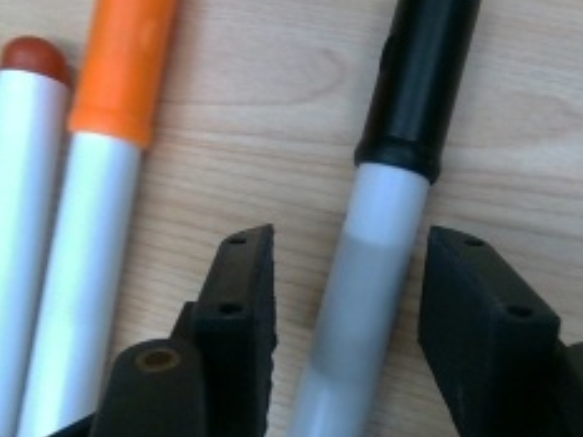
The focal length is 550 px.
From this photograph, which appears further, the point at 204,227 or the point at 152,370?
the point at 204,227

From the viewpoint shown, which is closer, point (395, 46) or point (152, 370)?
point (152, 370)

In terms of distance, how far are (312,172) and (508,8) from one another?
5.5 centimetres

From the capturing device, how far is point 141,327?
123 millimetres

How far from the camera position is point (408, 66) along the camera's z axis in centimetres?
10.7

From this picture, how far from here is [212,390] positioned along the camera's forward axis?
7.2 cm

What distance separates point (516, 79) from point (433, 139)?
0.087 ft

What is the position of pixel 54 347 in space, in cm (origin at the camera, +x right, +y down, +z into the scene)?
(-4.9, 2.7, 11.1)

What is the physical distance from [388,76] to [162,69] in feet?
0.177

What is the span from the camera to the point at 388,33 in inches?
4.83

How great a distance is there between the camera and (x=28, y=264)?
0.117 metres

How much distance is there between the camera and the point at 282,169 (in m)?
0.123

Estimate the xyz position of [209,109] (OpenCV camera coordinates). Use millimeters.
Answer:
(-19, -25, 127)

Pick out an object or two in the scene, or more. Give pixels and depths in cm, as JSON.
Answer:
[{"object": "black-capped marker", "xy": [393, 199], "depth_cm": 10.5}]

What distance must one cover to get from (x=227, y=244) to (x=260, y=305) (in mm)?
17

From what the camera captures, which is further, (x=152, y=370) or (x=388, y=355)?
(x=388, y=355)

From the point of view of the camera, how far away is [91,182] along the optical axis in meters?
0.114

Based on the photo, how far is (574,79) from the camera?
11.5 centimetres
